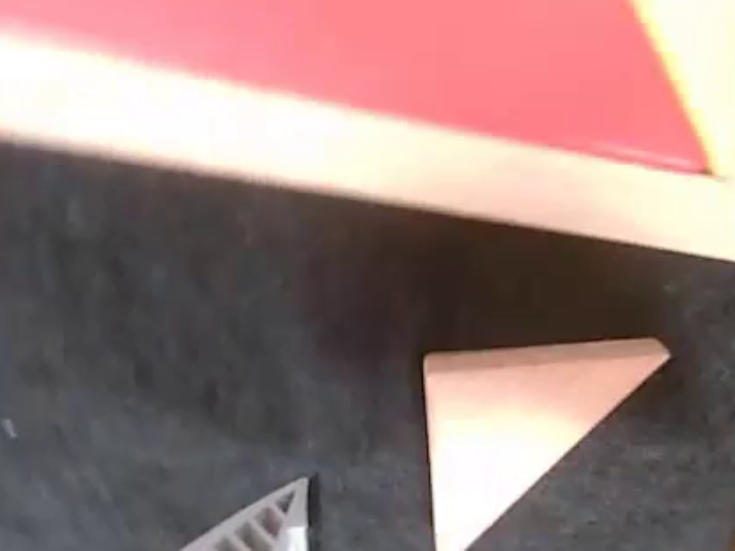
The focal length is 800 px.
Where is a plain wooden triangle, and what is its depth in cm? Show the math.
Position in the image: (512, 419)
Endpoints: (453, 352), (556, 462)
Apparent size = sqrt((556 - 453)^2 + (462 - 352)^2) = 151 px
True size: about 2.5 cm
Depth = focal length * true size / apparent size = 800 * 2.5 / 151 = 13.2 cm
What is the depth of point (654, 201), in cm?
10.8
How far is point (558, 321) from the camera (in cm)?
12.1
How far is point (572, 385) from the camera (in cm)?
12.1
